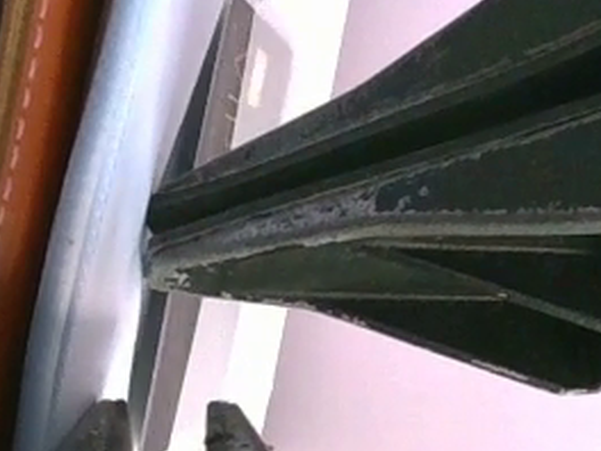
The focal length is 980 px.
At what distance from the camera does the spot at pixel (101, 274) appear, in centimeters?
13.0 centimeters
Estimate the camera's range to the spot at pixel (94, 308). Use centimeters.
12.9 centimeters
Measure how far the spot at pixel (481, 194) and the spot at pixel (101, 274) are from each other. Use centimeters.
5.2 centimeters
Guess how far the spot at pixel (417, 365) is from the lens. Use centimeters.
70.4 centimeters
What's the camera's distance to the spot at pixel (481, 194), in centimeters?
13.4 centimeters
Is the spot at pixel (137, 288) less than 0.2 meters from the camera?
yep
